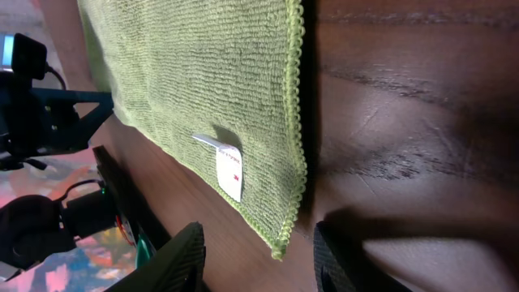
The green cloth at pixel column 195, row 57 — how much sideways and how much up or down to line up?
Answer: 3 centimeters to the left and 6 centimeters up
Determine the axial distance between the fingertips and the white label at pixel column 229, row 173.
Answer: 3 centimeters
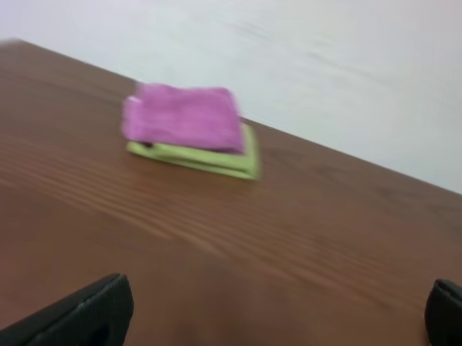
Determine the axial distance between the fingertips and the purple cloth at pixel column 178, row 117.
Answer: 35 centimeters
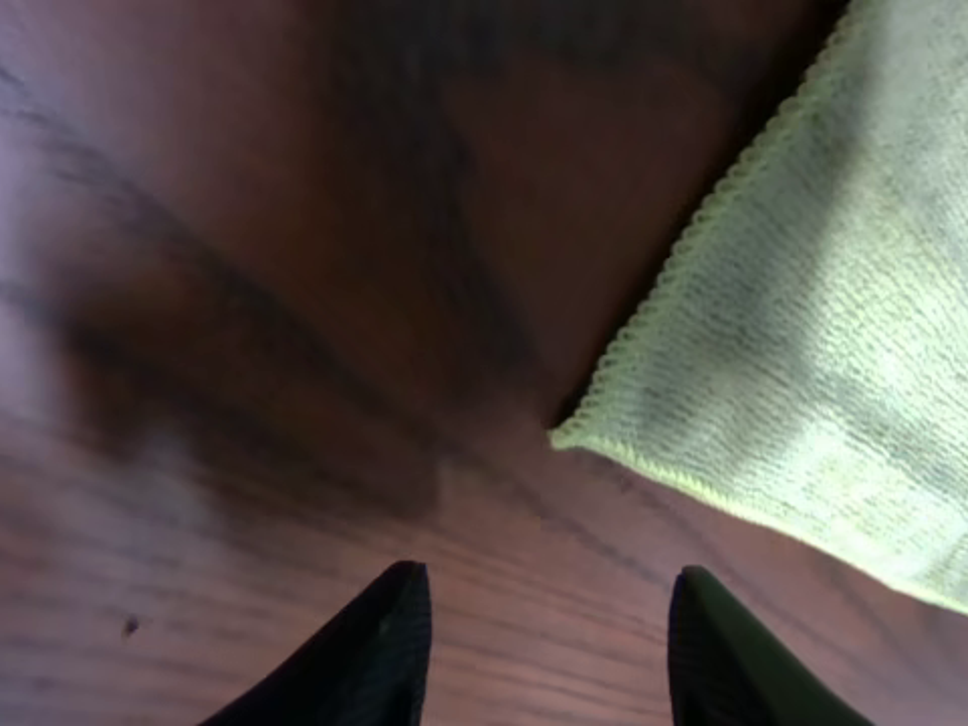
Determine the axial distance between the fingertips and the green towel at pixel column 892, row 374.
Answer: 6 centimeters
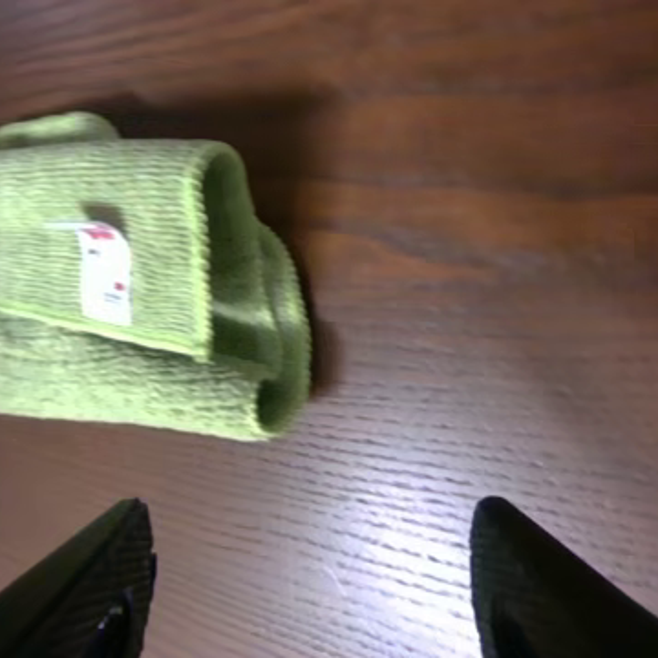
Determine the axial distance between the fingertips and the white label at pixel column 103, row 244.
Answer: 10 centimeters
